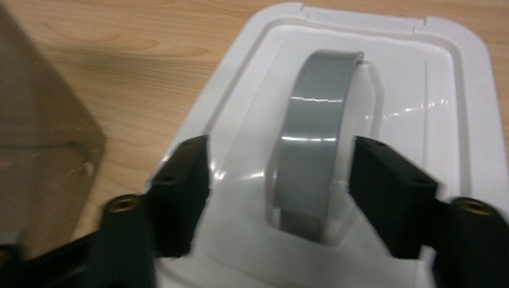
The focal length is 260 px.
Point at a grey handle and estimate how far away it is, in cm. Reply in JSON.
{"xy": [315, 131], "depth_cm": 12.0}
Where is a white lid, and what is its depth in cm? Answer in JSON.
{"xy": [432, 90], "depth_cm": 17.1}
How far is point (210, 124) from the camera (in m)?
0.173
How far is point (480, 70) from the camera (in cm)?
17.6
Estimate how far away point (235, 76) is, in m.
0.194
